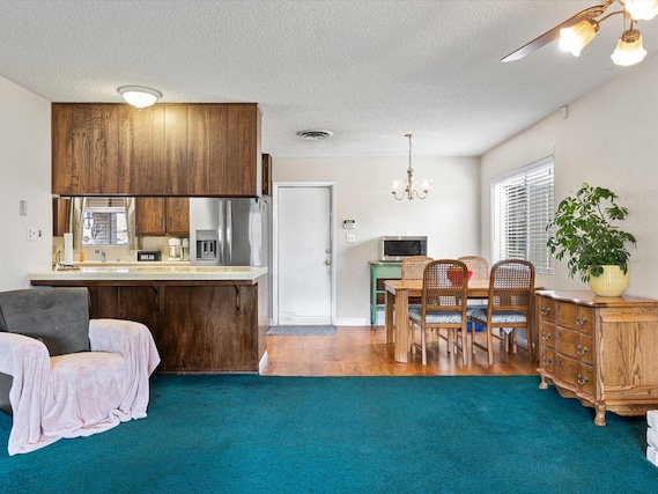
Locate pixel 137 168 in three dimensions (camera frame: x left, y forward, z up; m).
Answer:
(1.64, 3.85, 0.67)

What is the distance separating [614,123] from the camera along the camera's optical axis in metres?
3.22

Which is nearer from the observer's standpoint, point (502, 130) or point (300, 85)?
point (300, 85)

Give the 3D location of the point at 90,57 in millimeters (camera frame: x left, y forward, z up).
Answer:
(1516, 2873, 1207)

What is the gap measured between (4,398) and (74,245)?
13.3 feet

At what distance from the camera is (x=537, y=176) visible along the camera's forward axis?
449 cm

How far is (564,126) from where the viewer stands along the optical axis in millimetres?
3878

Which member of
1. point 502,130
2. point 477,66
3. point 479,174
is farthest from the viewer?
point 479,174

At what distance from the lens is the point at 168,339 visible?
3680 millimetres

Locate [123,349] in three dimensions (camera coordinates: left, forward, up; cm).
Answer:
(127, 277, -63)

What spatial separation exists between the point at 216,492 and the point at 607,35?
3.15 meters

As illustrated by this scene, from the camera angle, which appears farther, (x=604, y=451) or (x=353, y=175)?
(x=353, y=175)

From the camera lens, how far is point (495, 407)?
2.96m

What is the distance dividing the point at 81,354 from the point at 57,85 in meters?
2.05

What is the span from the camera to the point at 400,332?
4.12 meters

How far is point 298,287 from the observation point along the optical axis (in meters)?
6.16

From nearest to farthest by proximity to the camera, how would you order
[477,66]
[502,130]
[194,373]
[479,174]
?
[477,66]
[194,373]
[502,130]
[479,174]

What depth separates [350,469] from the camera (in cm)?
216

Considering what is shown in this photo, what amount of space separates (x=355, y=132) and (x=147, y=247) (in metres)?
3.33

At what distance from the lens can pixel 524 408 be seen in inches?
115

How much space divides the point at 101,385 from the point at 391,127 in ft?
11.2

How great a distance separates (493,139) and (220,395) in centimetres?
395

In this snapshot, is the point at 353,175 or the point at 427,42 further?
the point at 353,175
